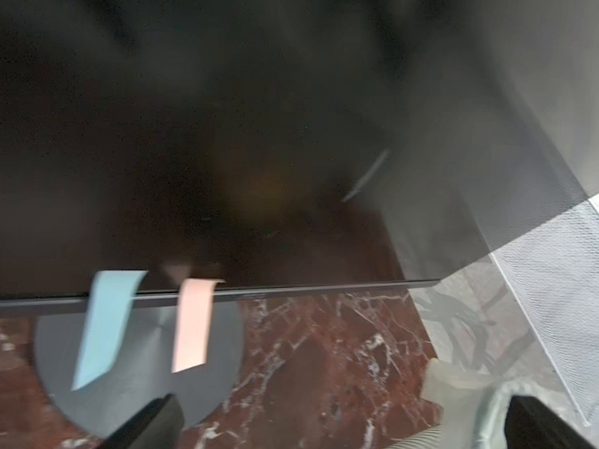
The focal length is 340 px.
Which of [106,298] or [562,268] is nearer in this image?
[106,298]

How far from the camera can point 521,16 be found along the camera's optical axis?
0.353 feet

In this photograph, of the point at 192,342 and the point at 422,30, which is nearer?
the point at 422,30

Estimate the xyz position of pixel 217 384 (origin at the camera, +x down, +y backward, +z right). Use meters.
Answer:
(0.163, -0.389, -0.086)

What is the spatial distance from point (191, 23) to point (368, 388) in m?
0.549

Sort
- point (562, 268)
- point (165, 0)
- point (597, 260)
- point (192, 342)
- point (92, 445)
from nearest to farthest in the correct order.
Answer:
point (165, 0) < point (192, 342) < point (92, 445) < point (597, 260) < point (562, 268)

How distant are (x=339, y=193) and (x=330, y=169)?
0.89 inches

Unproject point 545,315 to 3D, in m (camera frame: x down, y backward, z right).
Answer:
(0.165, -0.608, 0.476)

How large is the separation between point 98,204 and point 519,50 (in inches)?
6.57

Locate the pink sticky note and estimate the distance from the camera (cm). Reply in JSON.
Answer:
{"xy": [192, 323], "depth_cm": 23.2}

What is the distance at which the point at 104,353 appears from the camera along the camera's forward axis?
205mm

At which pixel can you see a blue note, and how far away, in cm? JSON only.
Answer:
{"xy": [105, 329], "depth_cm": 19.7}

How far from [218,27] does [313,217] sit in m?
0.114

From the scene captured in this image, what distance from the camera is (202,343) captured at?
0.241 metres

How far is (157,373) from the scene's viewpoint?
1.184 ft

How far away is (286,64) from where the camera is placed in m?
0.104

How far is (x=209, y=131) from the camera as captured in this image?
11.9 cm

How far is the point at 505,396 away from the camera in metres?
0.225

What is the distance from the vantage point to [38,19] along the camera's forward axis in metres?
0.080
